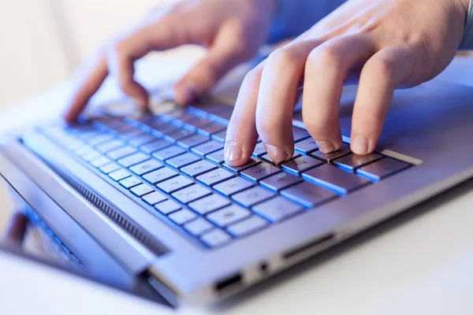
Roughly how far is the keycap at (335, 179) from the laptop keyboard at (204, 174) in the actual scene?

8.1 cm

